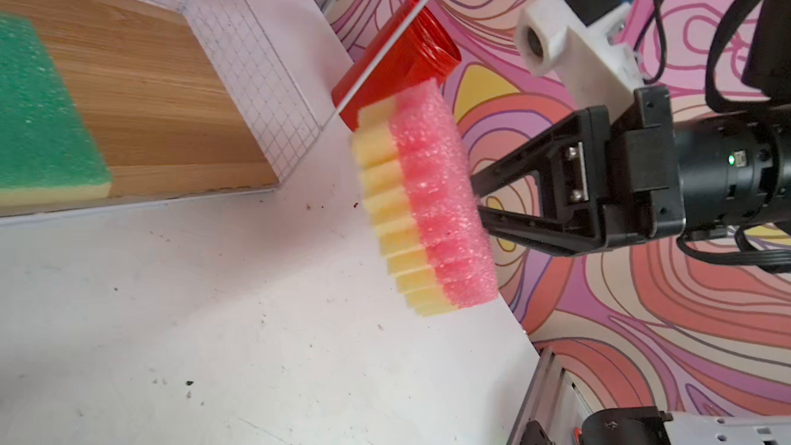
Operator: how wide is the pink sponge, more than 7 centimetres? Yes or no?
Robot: No
